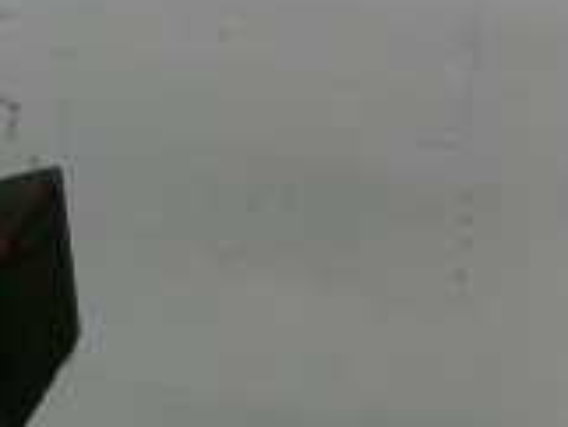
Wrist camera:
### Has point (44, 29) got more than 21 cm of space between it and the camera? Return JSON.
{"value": true}

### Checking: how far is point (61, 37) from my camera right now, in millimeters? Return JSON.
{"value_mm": 276}

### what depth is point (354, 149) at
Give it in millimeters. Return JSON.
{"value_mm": 265}

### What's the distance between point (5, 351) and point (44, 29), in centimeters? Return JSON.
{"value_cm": 22}

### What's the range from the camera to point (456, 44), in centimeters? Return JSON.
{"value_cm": 24}

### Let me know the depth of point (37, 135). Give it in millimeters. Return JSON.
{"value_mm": 291}

